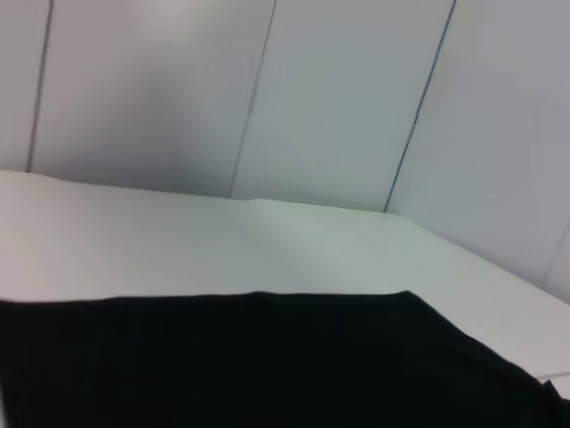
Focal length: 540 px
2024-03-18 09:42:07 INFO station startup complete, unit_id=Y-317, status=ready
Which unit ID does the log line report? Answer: The log line reports the unit ID Y-317.
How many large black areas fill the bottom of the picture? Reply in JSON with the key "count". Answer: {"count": 1}
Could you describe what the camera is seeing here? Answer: A large black shape with a soft, slightly uneven upper edge fills the bottom of the view. Above it is a broad plain white surface, and behind that are pale grey panels divided by thin seams.
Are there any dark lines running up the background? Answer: Yes, several thin dark lines run up it.
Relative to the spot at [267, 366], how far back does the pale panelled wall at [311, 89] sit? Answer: About 0.555 metres
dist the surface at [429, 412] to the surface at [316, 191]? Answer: About 0.685 metres
